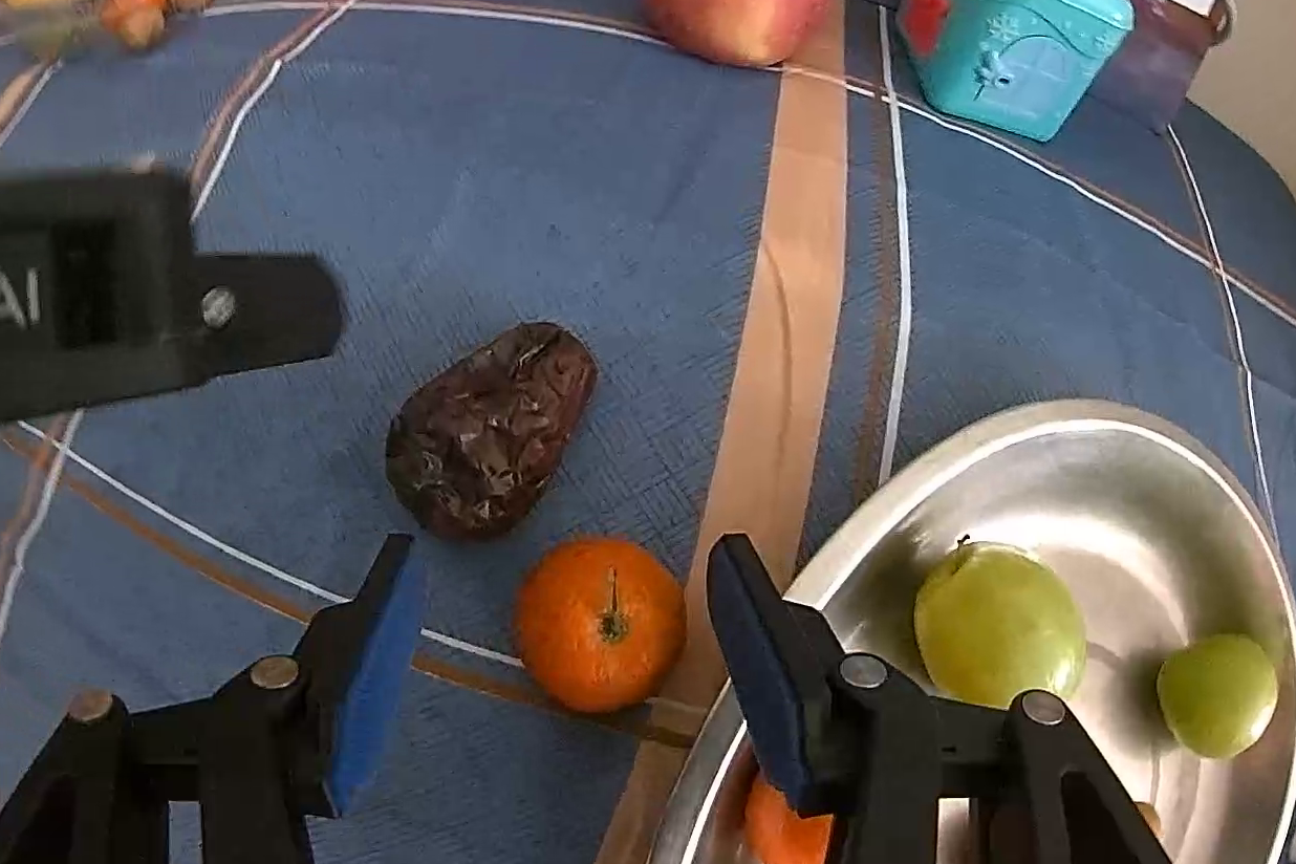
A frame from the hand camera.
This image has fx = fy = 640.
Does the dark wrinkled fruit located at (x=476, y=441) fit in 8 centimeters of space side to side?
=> yes
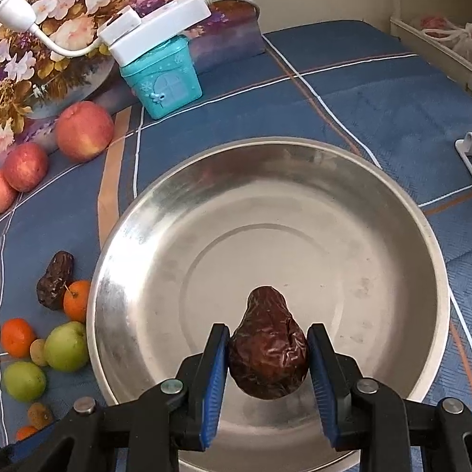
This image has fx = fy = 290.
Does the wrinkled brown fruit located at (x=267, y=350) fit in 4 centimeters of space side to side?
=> yes
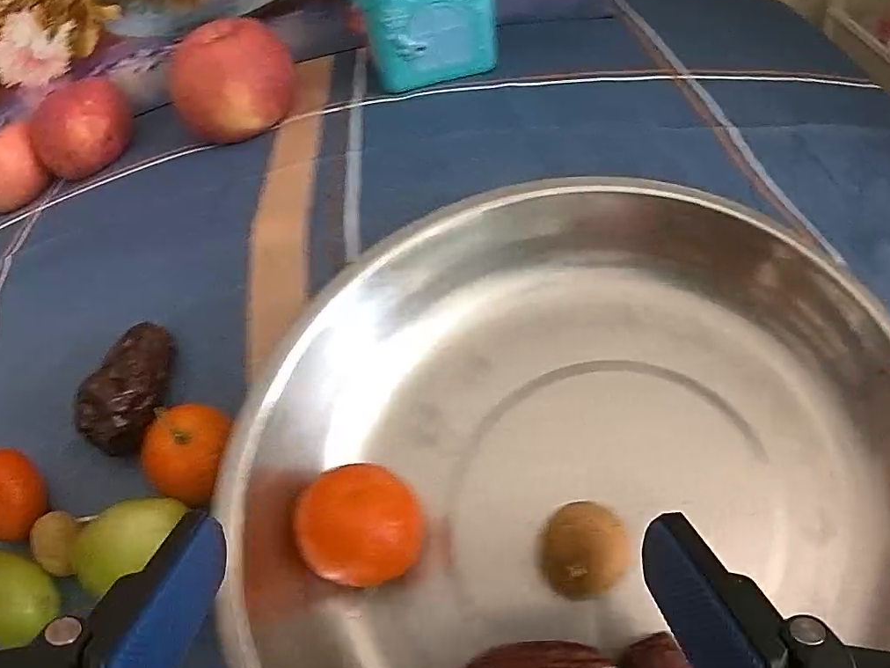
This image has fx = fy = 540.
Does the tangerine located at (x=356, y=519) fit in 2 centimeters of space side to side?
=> no
